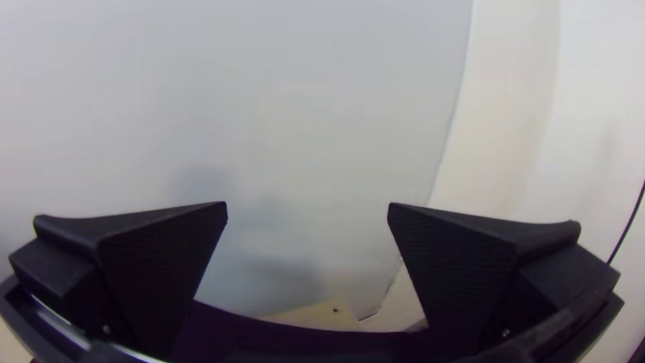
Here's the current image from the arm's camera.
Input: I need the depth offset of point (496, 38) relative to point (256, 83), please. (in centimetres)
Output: 8.1cm.
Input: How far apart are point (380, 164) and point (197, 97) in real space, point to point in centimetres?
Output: 32.4cm.
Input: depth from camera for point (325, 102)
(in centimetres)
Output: 35.4cm.
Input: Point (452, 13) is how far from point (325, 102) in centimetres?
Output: 32.8cm.
